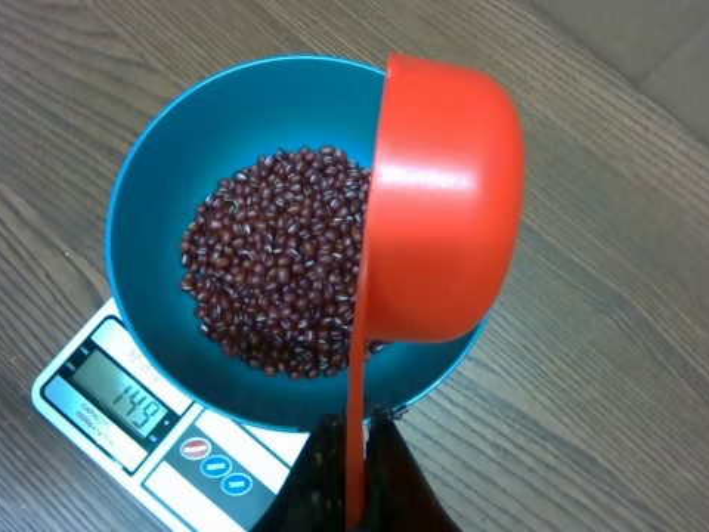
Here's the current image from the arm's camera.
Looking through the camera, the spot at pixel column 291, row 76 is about 0.23 metres away.
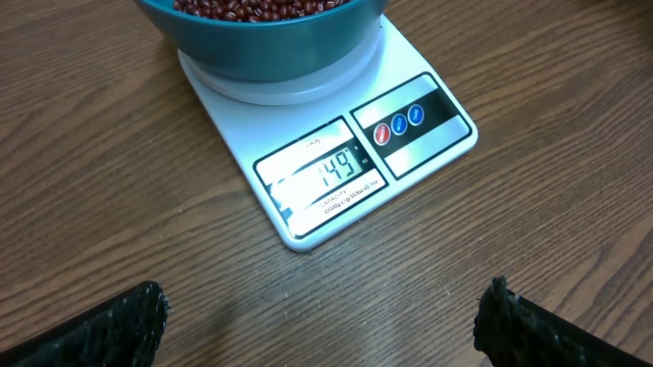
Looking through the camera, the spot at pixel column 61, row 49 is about 0.26 metres away.
